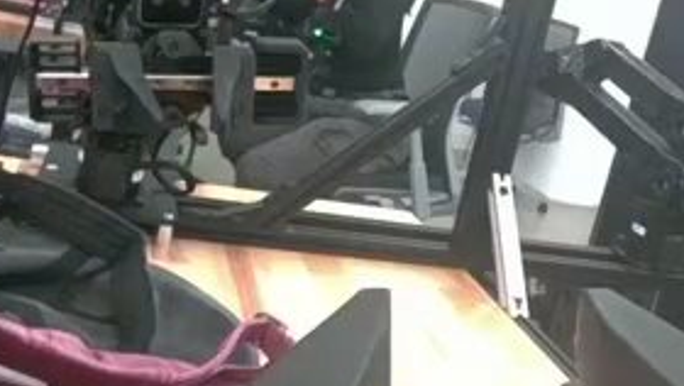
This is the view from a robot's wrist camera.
Q: At what distance from the camera does pixel (94,289) appear (centimetres)? Tell me briefly.
A: Estimated at 56.5 centimeters.
Q: I want to know how far pixel (516,362) is from the camera. I need it in centimetres. Tell me briefly.
A: I'd say 63.5 centimeters.
Q: is pixel (138,3) further away than 70 centimeters from cam
A: no
Q: How far does the camera sit from pixel (594,284) (centimetres)? Tell me briefly.
A: Around 86.1 centimeters.
Q: Can you see whether pixel (558,265) or pixel (69,284) is farther from the camera? Tell me briefly.
A: I'd go with pixel (558,265).
